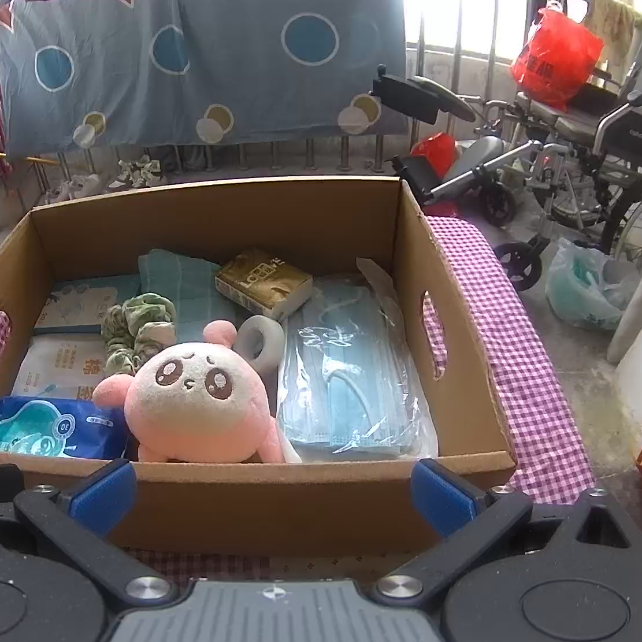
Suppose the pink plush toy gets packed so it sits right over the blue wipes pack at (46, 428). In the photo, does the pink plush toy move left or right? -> left
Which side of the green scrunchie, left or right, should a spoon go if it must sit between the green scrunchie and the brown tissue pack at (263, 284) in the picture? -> right
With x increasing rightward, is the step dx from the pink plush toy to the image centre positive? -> yes
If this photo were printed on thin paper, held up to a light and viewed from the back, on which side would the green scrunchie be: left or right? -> right
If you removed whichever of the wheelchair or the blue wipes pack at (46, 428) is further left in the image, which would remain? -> the wheelchair
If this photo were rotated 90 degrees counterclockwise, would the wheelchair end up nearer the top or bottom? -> top
